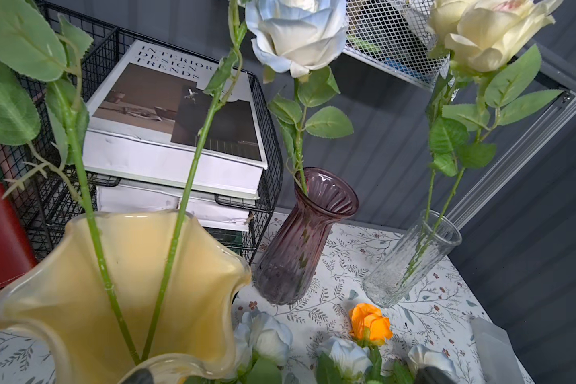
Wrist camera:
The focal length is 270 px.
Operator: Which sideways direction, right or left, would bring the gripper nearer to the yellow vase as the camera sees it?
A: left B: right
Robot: A
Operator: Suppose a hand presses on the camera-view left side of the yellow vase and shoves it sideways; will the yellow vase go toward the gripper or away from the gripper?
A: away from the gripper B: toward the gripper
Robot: B
